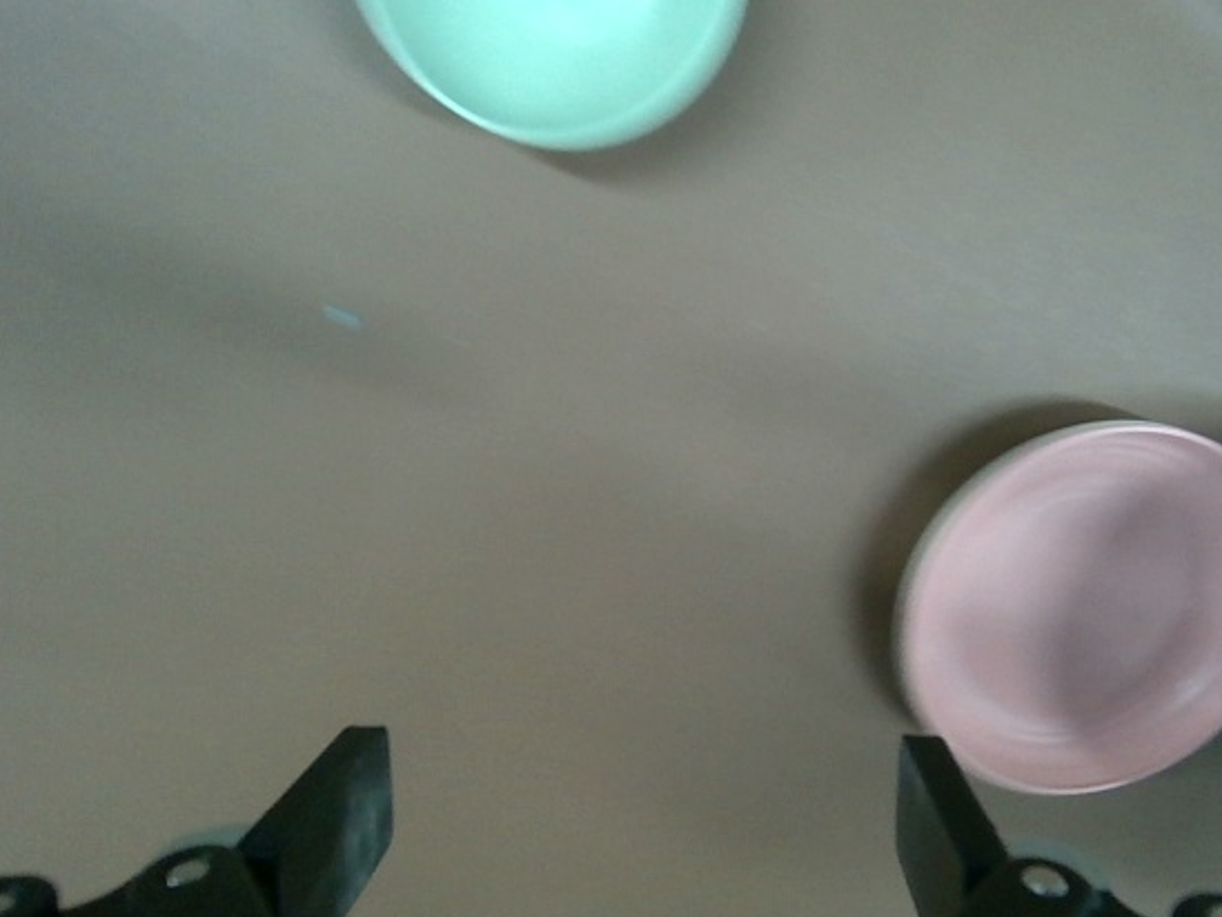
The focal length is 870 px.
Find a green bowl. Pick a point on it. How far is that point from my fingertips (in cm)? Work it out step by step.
Where the fingertips would meet: pixel (645, 780), depth ≈ 16.4 cm
Green bowl: pixel (562, 27), depth ≈ 33.8 cm
Forward = object depth − fingertip depth = 33.8 − 16.4 = 17.4 cm
Right of the fingertips ≈ -4.4 cm
Down from the fingertips ≈ -23.0 cm
Total distance = √(forward² + right² + down²) = √(17.4² + (-4.4)² + (-23.0)²) = 29.2 cm
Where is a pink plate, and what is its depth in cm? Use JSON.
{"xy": [1100, 590], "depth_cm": 43.7}
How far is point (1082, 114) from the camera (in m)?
0.382
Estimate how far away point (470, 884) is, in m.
0.463
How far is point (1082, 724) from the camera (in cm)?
45.2
